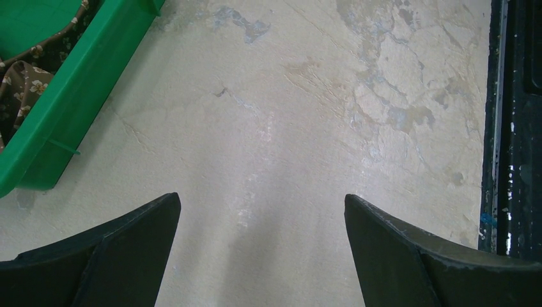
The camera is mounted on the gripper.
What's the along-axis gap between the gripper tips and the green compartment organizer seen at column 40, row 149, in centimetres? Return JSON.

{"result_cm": 4.7}

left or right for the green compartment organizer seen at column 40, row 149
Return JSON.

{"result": "left"}

